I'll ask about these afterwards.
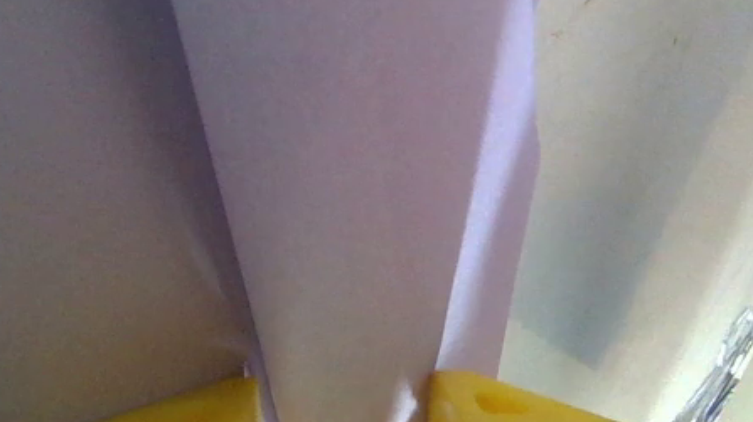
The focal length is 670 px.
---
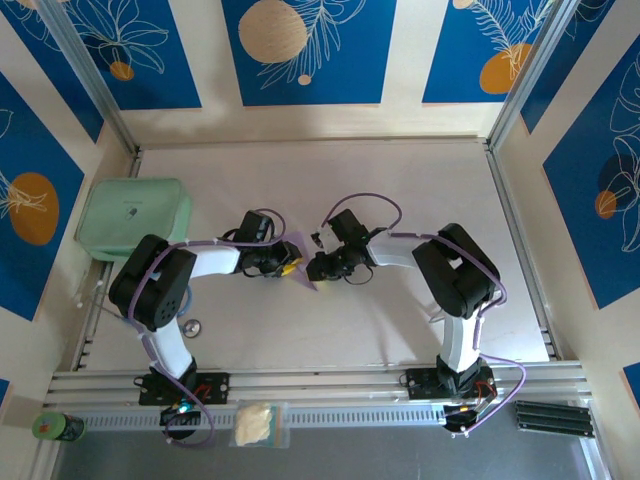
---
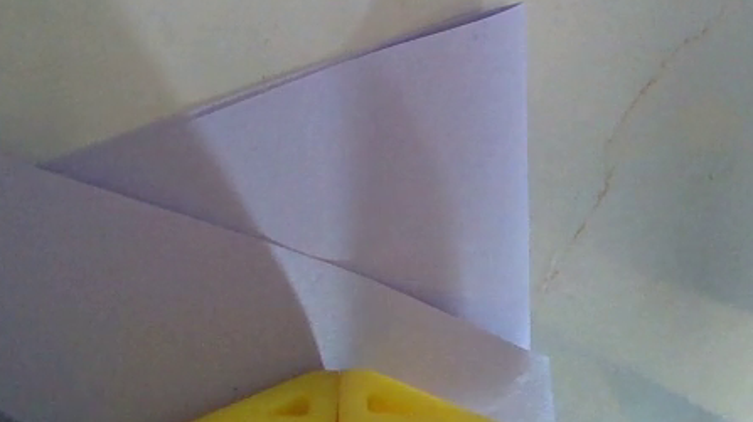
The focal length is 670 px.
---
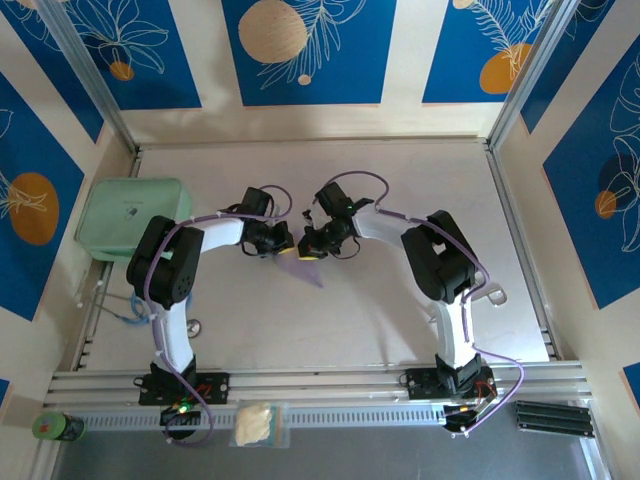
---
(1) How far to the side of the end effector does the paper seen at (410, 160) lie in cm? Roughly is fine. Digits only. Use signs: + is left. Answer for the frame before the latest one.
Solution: -1
